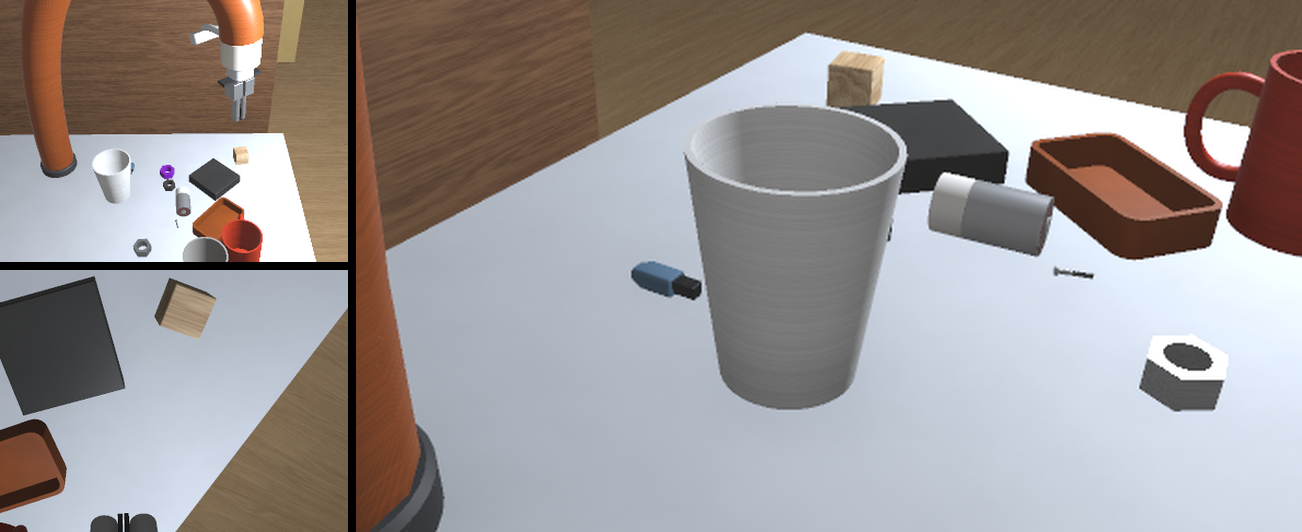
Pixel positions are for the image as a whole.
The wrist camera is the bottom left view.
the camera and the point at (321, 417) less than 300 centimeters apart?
yep
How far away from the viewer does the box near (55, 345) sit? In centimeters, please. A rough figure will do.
about 30 centimeters
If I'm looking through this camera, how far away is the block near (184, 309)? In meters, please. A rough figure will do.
about 0.30 meters
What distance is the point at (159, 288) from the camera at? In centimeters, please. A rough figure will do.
about 32 centimeters
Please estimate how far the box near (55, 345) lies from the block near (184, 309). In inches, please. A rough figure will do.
about 4 inches
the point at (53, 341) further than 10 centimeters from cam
yep
